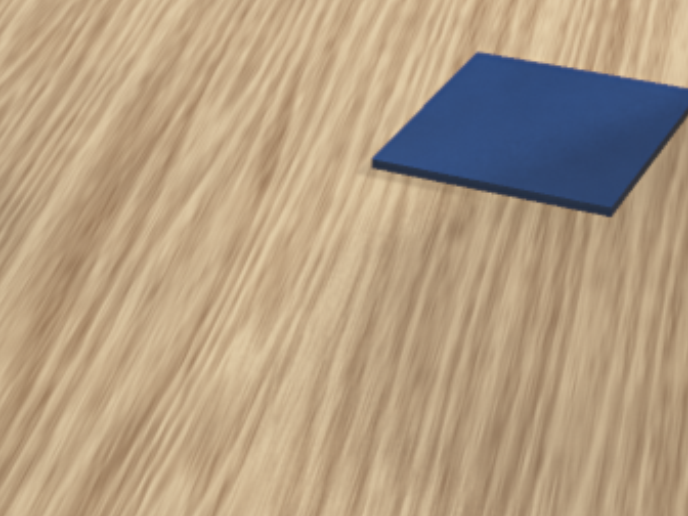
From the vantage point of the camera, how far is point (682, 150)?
0.57 meters

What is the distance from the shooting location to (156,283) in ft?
1.72

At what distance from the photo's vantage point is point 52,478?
1.501ft

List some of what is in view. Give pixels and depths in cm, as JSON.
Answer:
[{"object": "tile", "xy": [539, 132], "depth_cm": 57.4}]

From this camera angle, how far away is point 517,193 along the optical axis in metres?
0.55

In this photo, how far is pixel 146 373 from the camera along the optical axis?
490mm
